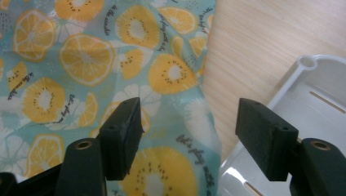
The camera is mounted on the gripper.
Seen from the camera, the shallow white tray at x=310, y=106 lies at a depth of 17.8 cm.
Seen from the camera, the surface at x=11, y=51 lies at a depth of 17.5 cm.
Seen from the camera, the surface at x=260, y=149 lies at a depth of 7.7 cm.
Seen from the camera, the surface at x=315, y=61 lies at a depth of 15.6 cm.
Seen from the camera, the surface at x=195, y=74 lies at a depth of 17.8 cm.
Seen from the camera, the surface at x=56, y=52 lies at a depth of 17.1 cm.
